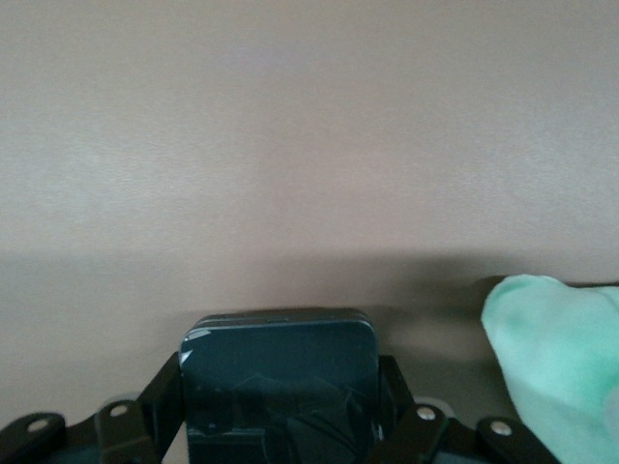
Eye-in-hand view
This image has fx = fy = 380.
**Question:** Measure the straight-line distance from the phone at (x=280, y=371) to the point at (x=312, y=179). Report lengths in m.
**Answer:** 0.084 metres

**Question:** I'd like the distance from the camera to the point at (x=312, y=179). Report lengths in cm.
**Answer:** 17.1 centimetres

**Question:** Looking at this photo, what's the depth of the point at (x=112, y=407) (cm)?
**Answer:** 11.3 centimetres

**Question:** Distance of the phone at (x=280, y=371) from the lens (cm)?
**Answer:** 13.7 centimetres

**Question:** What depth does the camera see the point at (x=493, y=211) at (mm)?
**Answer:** 174 millimetres

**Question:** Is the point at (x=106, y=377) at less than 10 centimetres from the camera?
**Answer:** No

